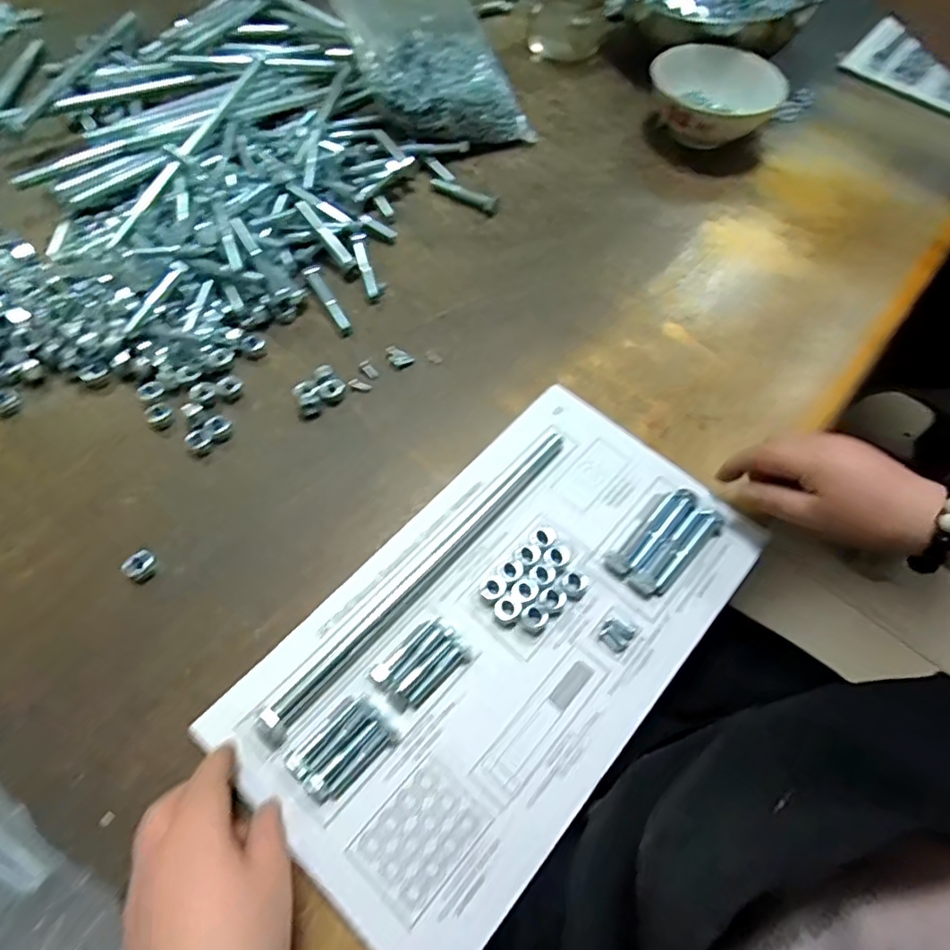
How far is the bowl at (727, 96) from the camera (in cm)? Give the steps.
Endpoints: (651, 94), (789, 94)
Actual size ≈ 14.5 cm
Apparent size = 789 − 651 = 138 px
Focal length ≈ 580 px
Distance = focal length × actual size ÷ apparent size = 580 × 14.5 ÷ 138 = 60.9 cm
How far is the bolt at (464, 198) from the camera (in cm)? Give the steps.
Endpoints: (430, 182), (498, 209)
Actual size ≈ 7.1 cm
Apparent size = √((498 − 430)² + (209 − 182)²) = 73 px
Distance = focal length × actual size ÷ apparent size = 580 × 7.1 ÷ 73 = 56.4 cm
